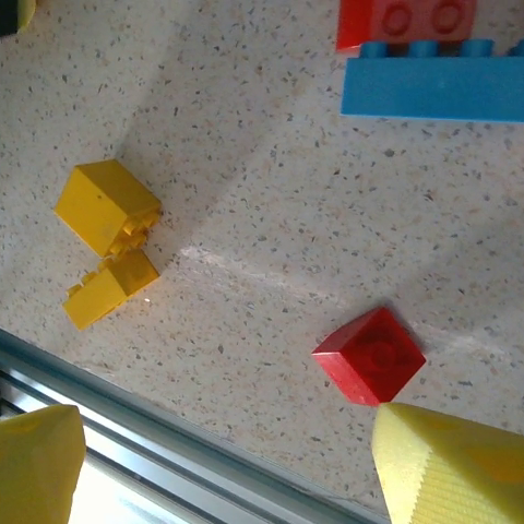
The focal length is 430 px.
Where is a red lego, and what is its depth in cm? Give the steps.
Pixel: (370, 357)
Endpoints: (338, 385), (406, 330)
Size in the image = √((406 - 338)² + (385 - 330)²) = 87 px
Physical size ≈ 4.0 cm
Depth = focal length × physical size / size in the image = 430 × 4.0 / 87 = 19.8 cm
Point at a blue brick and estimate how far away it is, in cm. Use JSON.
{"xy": [477, 86], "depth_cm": 13.4}
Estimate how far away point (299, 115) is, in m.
0.190
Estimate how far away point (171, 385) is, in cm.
27.4
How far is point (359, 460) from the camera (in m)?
0.232
